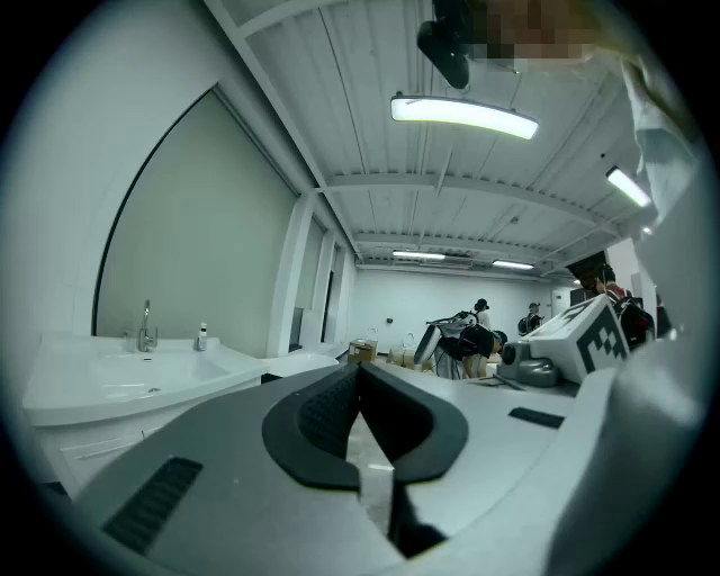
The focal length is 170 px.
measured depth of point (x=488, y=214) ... 217 centimeters
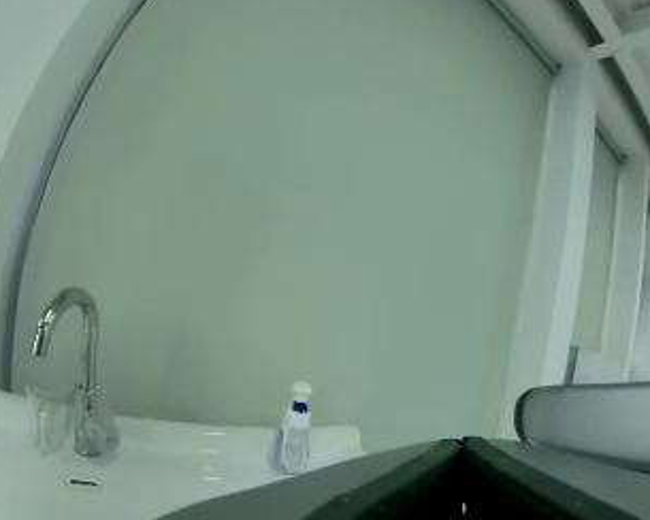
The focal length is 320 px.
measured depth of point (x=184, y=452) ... 52 centimeters
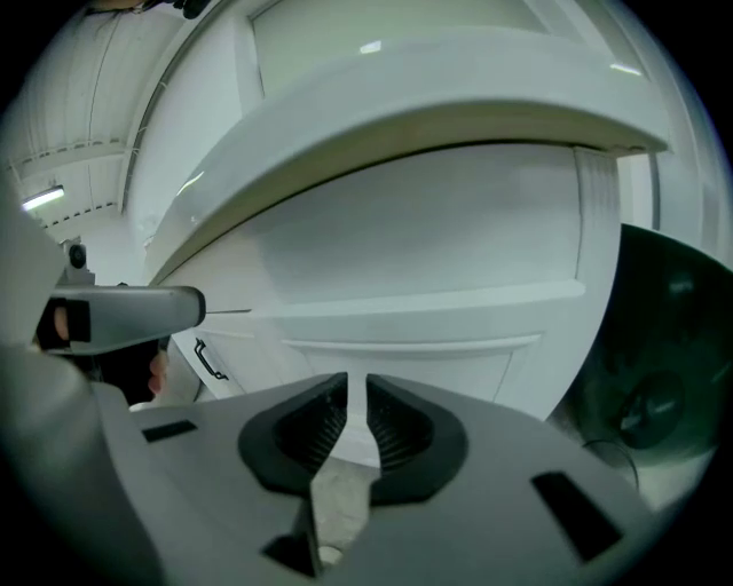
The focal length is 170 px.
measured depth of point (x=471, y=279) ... 10 centimeters
